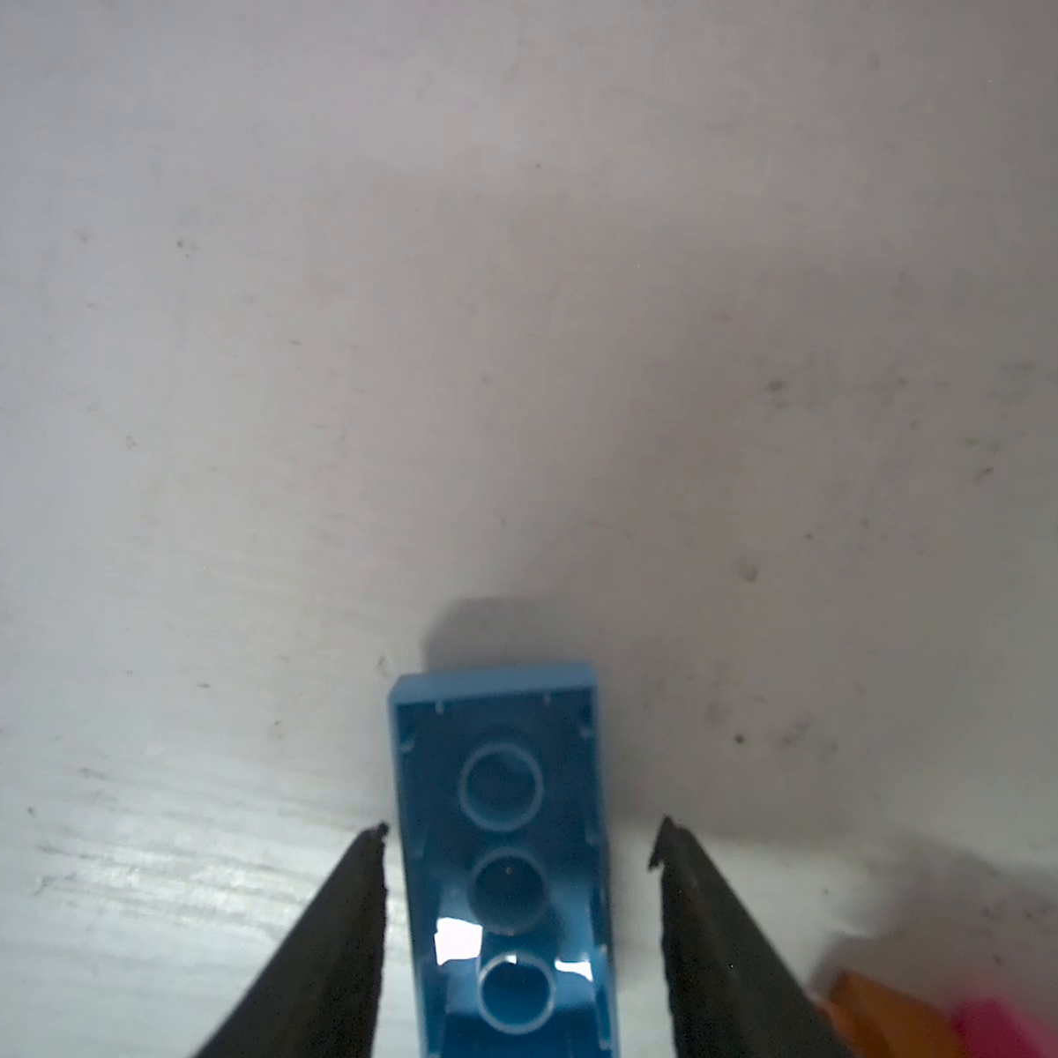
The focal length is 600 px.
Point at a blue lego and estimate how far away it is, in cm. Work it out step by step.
Location: (495, 736)
Edge pixels: (405, 872), (607, 859)
Span in pixels = sqrt((607 - 405)**2 + (872 - 859)**2) = 202 px
Real span ~ 3.1 cm
Distance from the camera = focal length * real span / span in pixels = 600 * 3.1 / 202 = 9.2 cm
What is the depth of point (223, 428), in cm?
9.7
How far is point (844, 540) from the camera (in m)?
0.100
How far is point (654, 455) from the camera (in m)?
0.099
